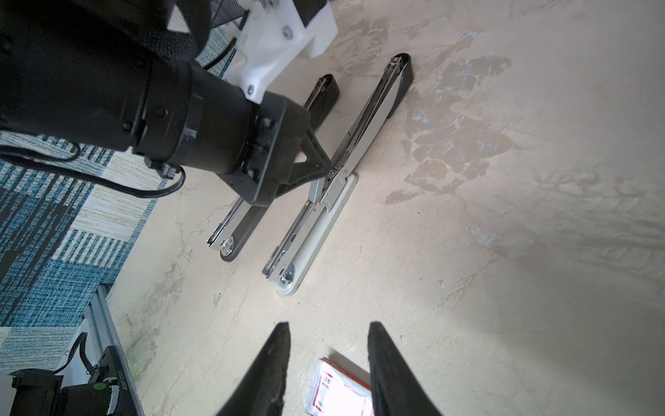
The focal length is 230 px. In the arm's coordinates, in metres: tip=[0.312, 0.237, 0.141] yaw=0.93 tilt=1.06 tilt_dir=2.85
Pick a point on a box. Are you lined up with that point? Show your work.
Box: at (339, 391)
Where the gripper would land if it went straight down: (408, 338)
Gap right in the image: about -0.059 m
Gap up in the image: about -0.036 m
Image right, in the arm's axes = (cos(yaw), sin(yaw)) = (cos(0.93), sin(0.93)) = (0.598, 0.802)
Image up, in the arm's axes = (-sin(yaw), cos(yaw)) = (-0.802, 0.598)
Move = gap right * image right + gap up * image up = -0.059 * (0.598, 0.802) + (-0.036) * (-0.802, 0.598) = (-0.006, -0.069) m
Goal = tip + move = (0.312, 0.237) + (-0.006, -0.069) = (0.306, 0.168) m
Length of the move = sqrt((-0.006)^2 + (-0.069)^2) = 0.069 m
Lined up (within 0.02 m)? 0.069 >= 0.02, so no
